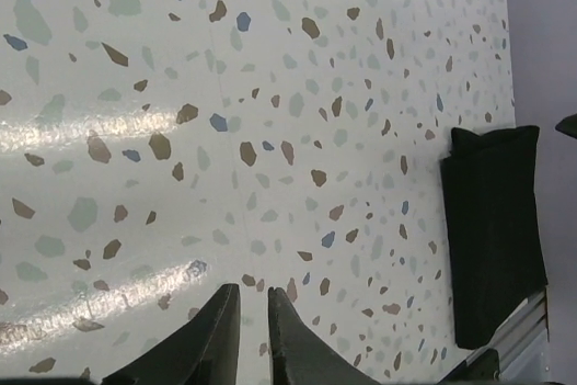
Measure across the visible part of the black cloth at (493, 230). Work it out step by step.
Actual size ~ 25.5 cm
Endpoints: (488, 133), (499, 323)
Size in the image = sqrt((499 - 488)**2 + (323 - 133)**2) = 190 px
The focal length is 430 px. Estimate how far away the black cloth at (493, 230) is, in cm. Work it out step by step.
Distance = focal length * actual size / size in the image = 430 * 25.5 / 190 = 57.7 cm
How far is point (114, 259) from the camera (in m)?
0.266
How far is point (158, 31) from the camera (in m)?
0.278
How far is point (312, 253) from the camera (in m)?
0.373
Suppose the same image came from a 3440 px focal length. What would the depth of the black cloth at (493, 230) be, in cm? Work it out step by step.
Distance = focal length * actual size / size in the image = 3440 * 25.5 / 190 = 461.7 cm
